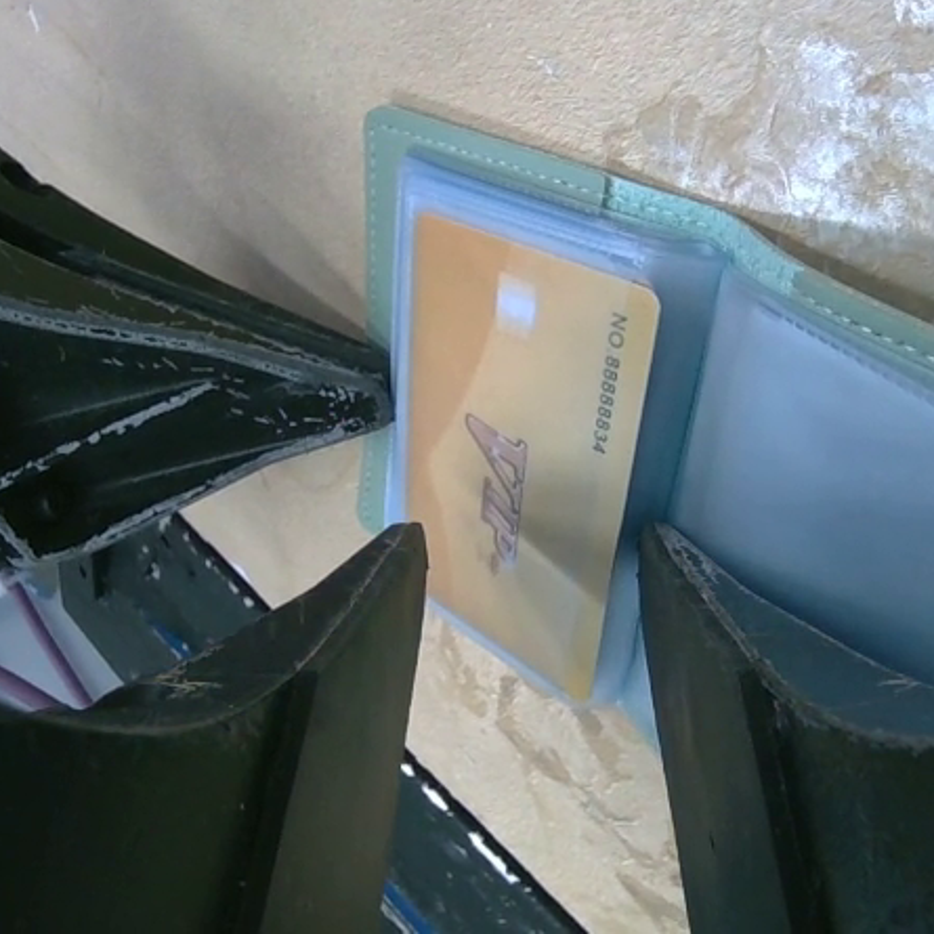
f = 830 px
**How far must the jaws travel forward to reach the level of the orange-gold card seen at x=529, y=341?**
23 mm

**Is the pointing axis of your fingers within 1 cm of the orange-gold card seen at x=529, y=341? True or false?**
false

